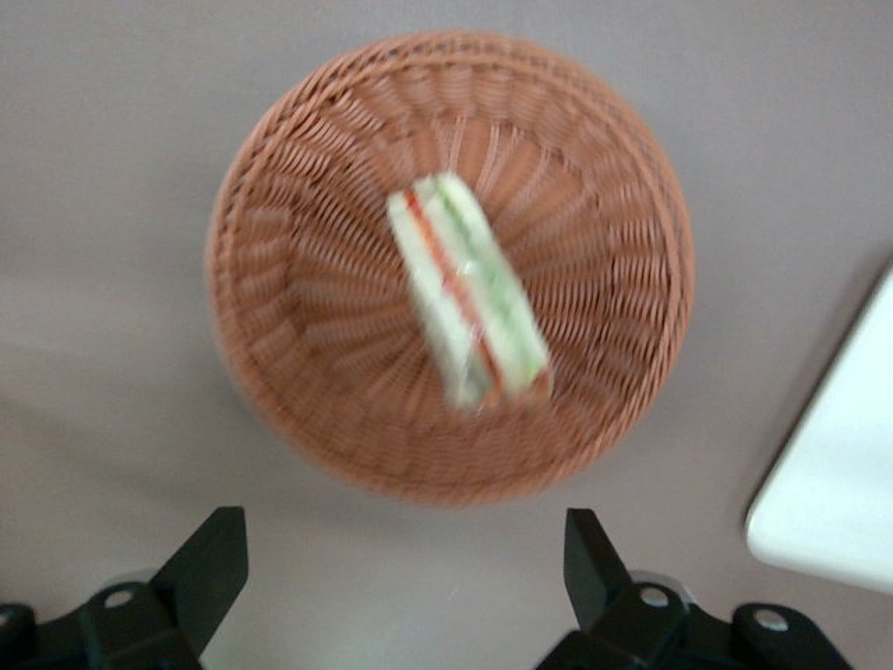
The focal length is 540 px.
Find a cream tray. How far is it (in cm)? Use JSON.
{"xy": [837, 489], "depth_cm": 42.6}
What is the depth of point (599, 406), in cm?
37.2
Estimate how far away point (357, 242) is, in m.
0.36
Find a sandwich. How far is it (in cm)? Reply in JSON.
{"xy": [468, 299], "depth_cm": 28.3}
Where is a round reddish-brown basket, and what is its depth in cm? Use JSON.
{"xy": [281, 279], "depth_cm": 36.6}
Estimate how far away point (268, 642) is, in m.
0.51
